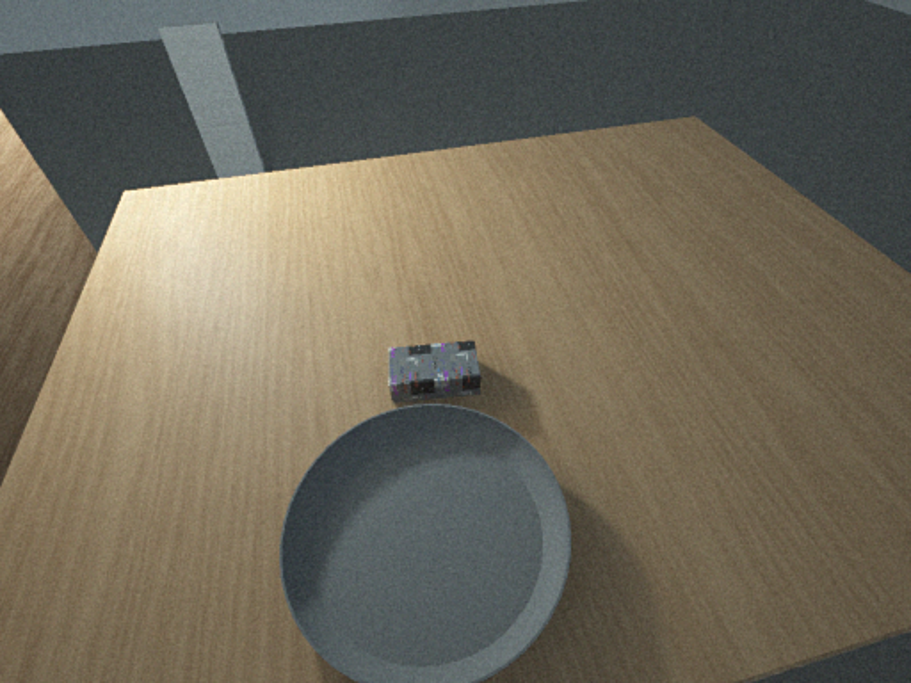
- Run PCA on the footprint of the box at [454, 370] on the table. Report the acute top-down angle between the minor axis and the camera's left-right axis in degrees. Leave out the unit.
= 85
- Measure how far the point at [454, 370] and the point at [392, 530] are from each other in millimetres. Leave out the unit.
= 162
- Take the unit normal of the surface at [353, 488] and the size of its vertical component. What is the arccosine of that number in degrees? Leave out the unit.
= 0
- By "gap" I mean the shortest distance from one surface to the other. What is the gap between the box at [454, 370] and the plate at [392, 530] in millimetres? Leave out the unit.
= 25
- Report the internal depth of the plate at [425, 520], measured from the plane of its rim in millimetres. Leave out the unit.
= 22
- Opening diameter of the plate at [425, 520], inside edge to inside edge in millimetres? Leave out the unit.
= 223
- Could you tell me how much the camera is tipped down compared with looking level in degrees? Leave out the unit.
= 47
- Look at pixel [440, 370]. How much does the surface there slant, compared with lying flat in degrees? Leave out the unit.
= 1
